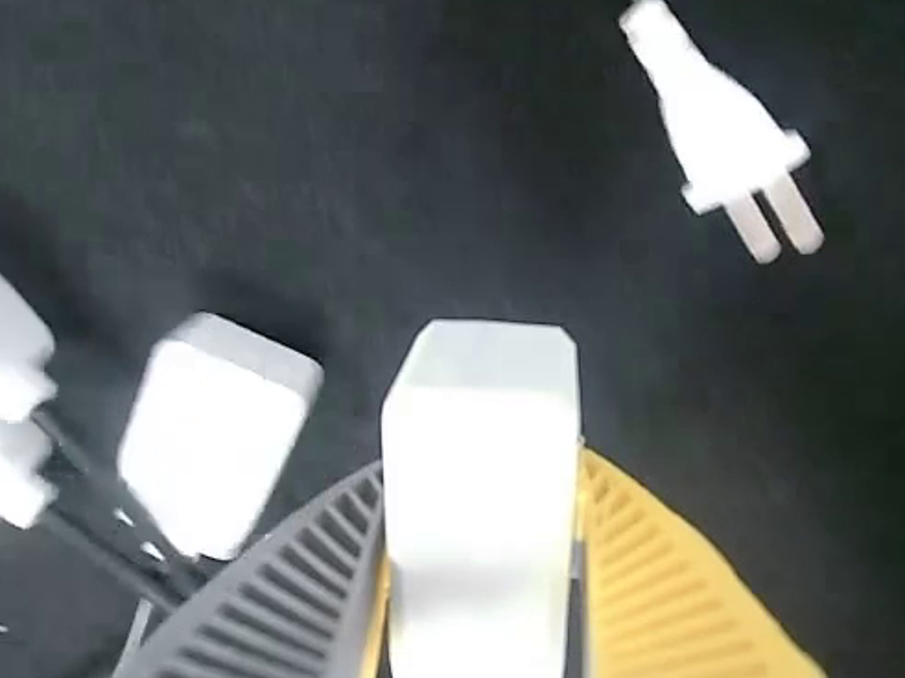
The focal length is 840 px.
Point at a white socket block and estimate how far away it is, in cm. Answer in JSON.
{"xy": [483, 402], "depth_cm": 10.5}
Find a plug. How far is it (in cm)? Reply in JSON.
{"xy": [732, 150], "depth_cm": 15.4}
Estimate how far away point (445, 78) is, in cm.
16.6
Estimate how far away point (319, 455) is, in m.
0.201
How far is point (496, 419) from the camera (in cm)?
10.5
